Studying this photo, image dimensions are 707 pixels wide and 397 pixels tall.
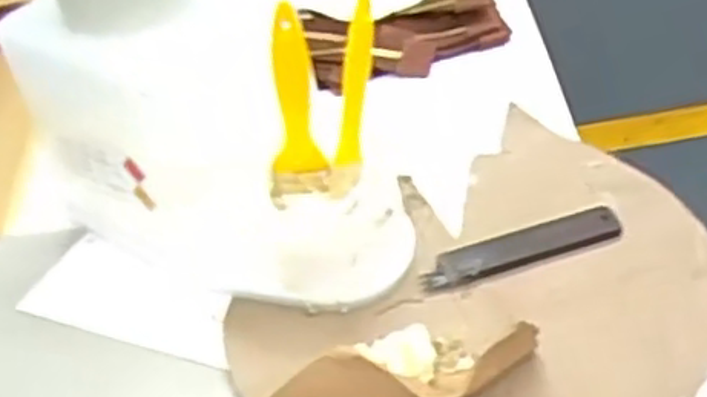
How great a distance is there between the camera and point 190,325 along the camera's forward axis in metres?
0.59

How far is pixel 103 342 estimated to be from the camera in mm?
586

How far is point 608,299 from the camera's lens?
1.838 ft

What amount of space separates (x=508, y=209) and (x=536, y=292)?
0.09 meters

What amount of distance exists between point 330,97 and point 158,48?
20.7 cm

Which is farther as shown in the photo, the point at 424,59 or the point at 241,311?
the point at 424,59

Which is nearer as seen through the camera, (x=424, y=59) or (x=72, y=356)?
(x=72, y=356)

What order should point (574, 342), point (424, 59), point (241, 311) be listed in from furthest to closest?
point (424, 59) → point (241, 311) → point (574, 342)

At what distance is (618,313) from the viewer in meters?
0.55

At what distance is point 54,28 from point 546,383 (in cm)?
35.7

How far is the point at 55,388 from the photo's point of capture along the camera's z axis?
57.3 centimetres

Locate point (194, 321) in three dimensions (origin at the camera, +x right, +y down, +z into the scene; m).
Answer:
(-0.100, 0.077, 0.590)

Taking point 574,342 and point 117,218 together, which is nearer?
point 574,342

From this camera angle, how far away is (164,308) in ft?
1.96

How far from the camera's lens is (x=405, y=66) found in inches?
29.85

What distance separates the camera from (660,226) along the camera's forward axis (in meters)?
0.60

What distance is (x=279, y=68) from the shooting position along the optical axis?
537mm

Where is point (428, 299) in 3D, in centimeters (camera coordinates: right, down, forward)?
(4.6, 6.2, 57.6)

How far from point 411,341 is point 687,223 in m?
0.20

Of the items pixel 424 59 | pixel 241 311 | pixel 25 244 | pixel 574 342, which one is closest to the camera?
pixel 574 342

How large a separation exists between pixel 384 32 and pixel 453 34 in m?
0.06

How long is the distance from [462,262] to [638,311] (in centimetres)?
11.0

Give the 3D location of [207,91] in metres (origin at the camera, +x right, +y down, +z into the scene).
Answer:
(-0.092, -0.068, 0.595)
